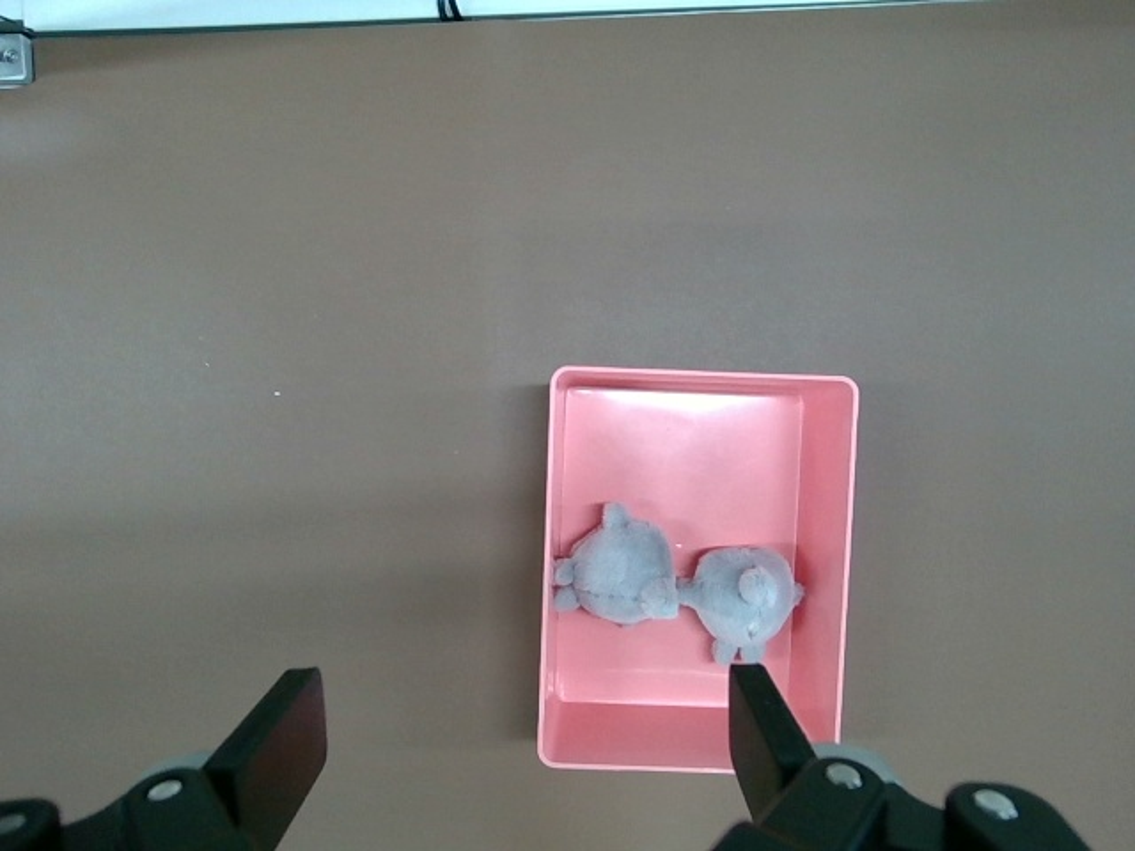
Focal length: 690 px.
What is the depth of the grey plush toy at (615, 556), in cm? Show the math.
Actual span ≈ 9.9 cm
Endpoints: (615, 504), (615, 621)
Apparent span = 621 − 504 = 117 px
Distance = focal length × actual span / apparent span = 690 × 9.9 / 117 = 58.4 cm
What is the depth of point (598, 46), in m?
0.62
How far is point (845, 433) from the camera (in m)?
0.55
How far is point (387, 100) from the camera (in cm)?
62.4
